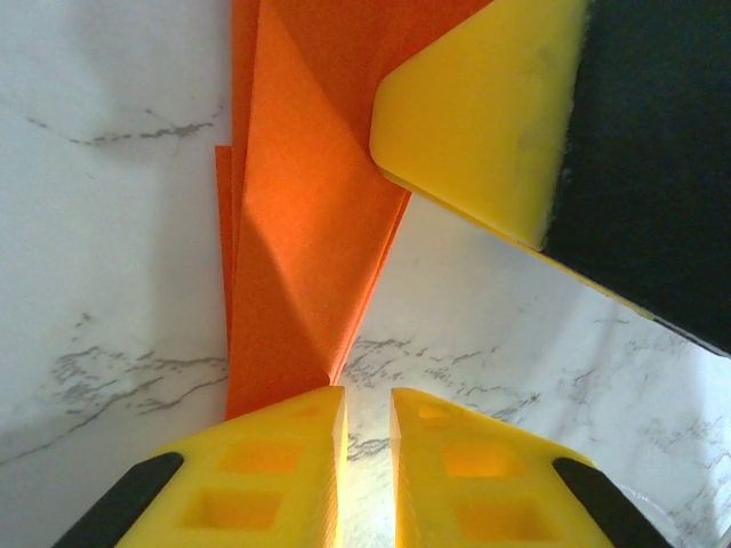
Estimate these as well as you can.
[request] How far off is the spot at x=378, y=42 from whoever took this picture? Reply in plain English.
[reply] In this image, the depth of the spot at x=378, y=42 is roughly 7.9 centimetres.
[request] How far away from the viewer does the spot at x=549, y=303 sit? Reply in plain English.
[reply] Measured from the camera, the spot at x=549, y=303 is 13.1 centimetres away.
[request] does the orange paper @ x=303, y=206 exceed 5 centimetres in distance from the camera
[reply] yes
[request] What's the z-distance of the spot at x=643, y=336 from the camera? Reply in plain English.
[reply] The distance between the lens and the spot at x=643, y=336 is 17.3 centimetres.
[request] Is the spot at x=61, y=530 more distant from the camera than 3 centimetres?
[reply] yes
